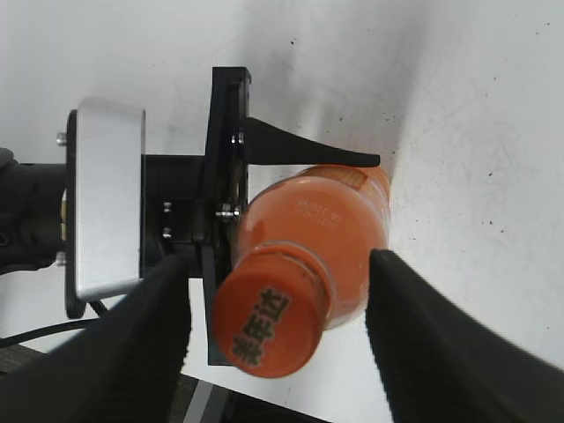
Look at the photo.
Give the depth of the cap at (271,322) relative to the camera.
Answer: 10.3 cm
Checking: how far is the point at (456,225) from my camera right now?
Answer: 32.3 cm
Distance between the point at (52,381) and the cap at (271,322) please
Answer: 4.9 cm
